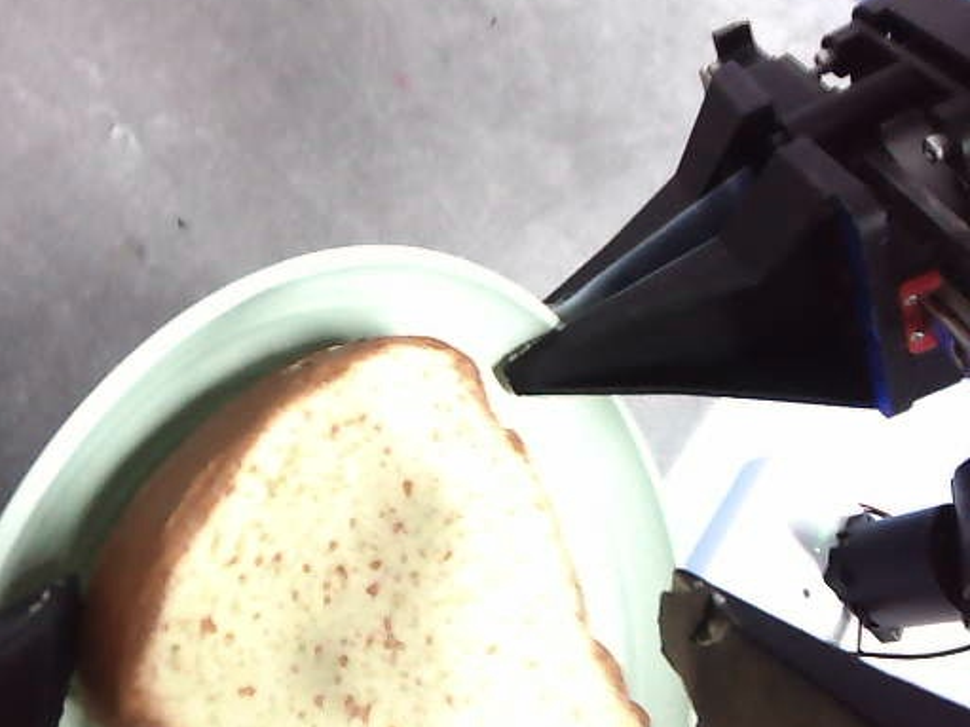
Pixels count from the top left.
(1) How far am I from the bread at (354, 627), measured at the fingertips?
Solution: 0.5 in
